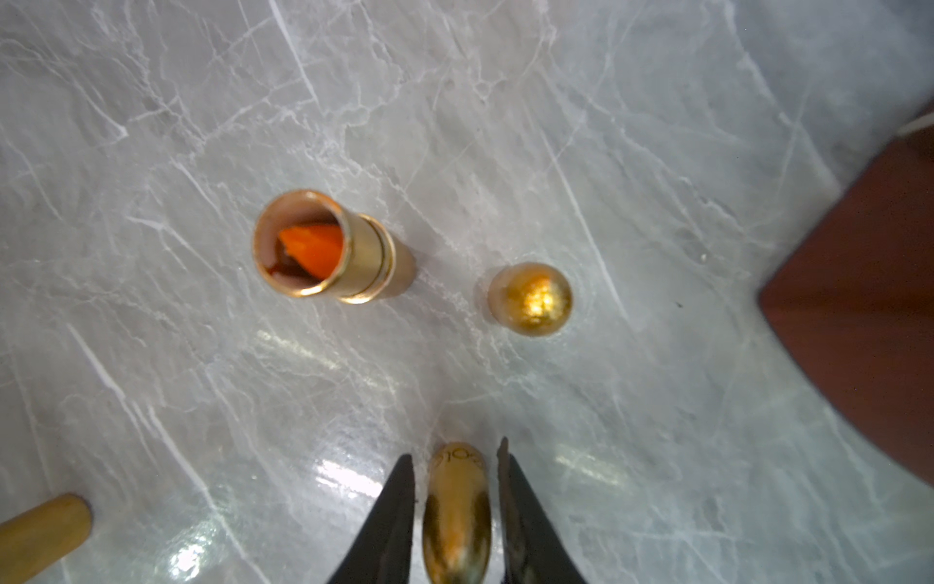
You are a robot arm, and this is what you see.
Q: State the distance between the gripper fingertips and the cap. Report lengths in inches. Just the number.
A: 0.7
